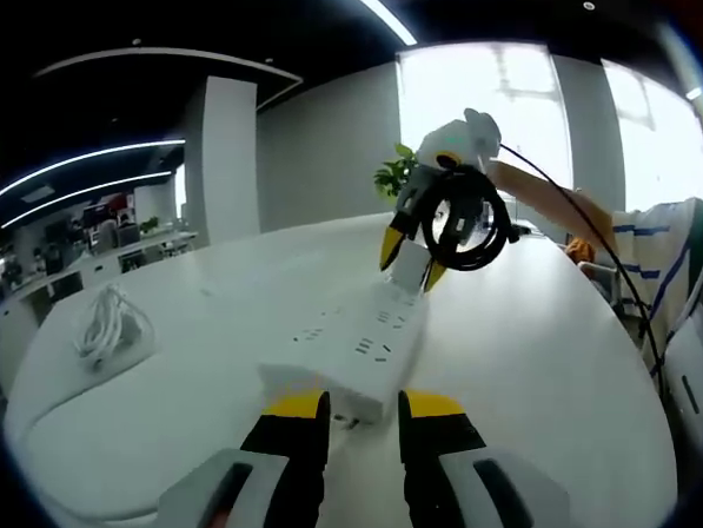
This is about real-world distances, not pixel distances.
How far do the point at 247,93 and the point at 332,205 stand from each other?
191.2 centimetres

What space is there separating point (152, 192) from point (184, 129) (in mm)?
2182

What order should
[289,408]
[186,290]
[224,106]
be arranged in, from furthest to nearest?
[224,106] > [186,290] > [289,408]

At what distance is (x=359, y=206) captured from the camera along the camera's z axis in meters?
2.658

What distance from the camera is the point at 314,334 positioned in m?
0.174

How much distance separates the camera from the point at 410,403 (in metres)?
0.087

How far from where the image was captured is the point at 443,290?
0.318 m

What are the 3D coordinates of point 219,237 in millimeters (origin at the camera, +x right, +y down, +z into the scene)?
(-1506, -311, 2536)

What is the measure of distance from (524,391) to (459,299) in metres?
0.167

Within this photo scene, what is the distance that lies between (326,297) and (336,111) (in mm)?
2837

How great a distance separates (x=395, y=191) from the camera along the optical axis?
107.3cm

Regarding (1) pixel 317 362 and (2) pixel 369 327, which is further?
(2) pixel 369 327

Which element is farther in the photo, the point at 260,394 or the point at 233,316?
the point at 233,316

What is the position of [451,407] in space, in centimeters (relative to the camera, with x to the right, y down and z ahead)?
(3.9, 5.6, 8.0)

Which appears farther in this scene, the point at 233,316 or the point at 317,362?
the point at 233,316

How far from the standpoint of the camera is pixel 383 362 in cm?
15.0

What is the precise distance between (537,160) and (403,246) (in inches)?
89.91

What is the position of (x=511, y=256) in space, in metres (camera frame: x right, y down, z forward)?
(0.359, -0.020, 0.473)

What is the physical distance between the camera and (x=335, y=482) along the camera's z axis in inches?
3.31

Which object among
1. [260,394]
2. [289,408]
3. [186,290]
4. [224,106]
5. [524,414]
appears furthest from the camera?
[224,106]

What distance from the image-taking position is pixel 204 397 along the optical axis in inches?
5.33

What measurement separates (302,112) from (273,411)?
10.965ft

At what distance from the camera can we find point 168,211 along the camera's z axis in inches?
158.12
